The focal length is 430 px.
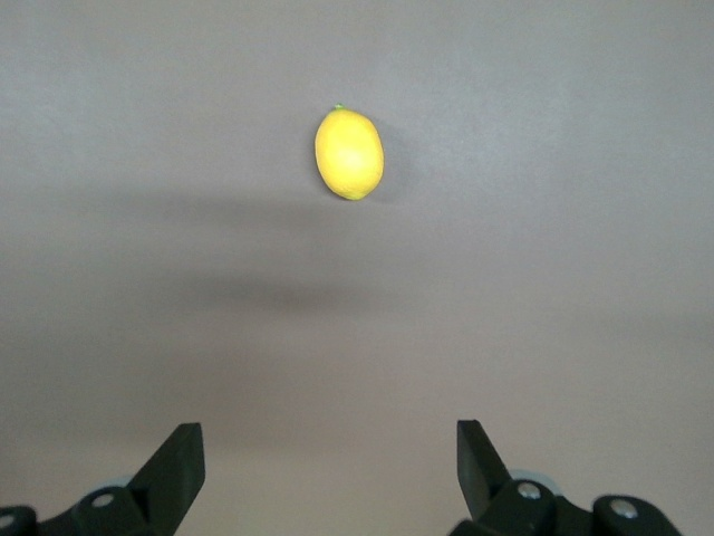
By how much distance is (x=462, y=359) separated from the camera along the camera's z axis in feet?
1.57

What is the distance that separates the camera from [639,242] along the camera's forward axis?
1.462 ft

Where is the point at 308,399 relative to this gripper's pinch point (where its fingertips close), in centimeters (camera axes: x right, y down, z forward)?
(-4.8, 8.8, 32.9)

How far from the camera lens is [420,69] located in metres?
0.41

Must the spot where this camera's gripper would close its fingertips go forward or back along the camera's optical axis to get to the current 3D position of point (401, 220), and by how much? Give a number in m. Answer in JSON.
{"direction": "forward", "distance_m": 0.282}

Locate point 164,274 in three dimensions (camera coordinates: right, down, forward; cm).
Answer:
(-21.0, 0.5, 46.3)

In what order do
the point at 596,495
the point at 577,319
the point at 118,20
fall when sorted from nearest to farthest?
the point at 118,20 < the point at 577,319 < the point at 596,495

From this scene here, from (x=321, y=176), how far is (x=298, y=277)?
10.8cm

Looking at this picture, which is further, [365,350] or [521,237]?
[365,350]

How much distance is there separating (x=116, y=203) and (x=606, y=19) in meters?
0.51

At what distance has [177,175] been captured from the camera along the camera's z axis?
439 mm

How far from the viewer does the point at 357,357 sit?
48.1 cm

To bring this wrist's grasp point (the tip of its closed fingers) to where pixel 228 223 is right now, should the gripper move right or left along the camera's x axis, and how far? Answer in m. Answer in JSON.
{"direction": "left", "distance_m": 0.126}

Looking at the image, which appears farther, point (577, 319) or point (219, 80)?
point (577, 319)

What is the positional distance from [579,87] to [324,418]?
438 mm

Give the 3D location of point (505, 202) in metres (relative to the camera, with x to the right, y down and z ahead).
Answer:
(0.149, -0.068, 0.439)

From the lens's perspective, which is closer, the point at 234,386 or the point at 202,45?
the point at 202,45

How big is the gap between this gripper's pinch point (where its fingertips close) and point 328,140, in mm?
287

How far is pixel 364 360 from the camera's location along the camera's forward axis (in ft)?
1.58

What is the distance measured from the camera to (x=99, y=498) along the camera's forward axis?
10.2cm

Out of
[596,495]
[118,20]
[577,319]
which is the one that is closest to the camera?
[118,20]

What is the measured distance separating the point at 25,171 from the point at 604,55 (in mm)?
587

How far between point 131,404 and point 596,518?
1.716ft

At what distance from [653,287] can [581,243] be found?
0.09 metres

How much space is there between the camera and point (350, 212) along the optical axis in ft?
1.46

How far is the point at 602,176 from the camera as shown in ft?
1.41

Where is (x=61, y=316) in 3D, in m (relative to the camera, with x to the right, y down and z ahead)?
(-0.332, 0.052, 0.476)
